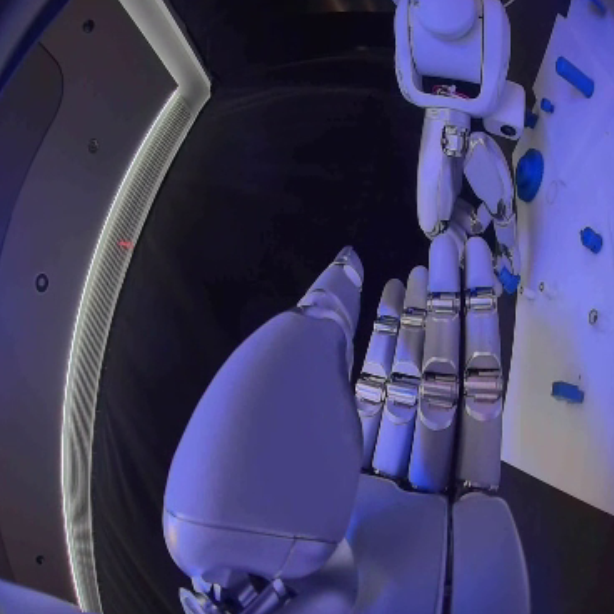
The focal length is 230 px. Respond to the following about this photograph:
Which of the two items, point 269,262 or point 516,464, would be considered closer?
point 516,464

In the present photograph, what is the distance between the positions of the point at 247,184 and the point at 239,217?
132 millimetres

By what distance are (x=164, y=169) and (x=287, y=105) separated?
0.824 metres

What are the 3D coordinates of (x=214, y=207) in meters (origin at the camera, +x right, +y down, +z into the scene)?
(-0.402, -0.349, 0.919)

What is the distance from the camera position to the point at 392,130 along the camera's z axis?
718 mm

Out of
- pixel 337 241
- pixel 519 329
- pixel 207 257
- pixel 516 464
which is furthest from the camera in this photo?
pixel 207 257

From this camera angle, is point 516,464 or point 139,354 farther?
point 139,354

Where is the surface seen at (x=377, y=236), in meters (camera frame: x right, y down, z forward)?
(0.203, -0.169, 0.631)

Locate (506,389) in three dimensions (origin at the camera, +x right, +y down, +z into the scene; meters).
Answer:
(0.217, 0.067, 0.178)

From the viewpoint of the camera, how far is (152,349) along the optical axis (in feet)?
2.842

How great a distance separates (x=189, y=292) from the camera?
850 millimetres

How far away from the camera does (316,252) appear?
2.254ft

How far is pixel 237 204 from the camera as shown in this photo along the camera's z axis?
34.16 inches

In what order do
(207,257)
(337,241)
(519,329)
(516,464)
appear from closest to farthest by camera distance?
(516,464) < (519,329) < (337,241) < (207,257)

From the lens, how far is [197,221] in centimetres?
94.0

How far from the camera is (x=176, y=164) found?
1187mm

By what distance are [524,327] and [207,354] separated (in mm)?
825

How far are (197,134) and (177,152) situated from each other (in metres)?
0.166

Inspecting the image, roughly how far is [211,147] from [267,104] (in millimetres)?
347

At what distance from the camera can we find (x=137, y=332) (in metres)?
0.936

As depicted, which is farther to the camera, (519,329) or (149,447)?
(149,447)

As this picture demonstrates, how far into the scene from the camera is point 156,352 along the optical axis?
85.3 centimetres

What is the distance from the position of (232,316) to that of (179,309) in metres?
0.294
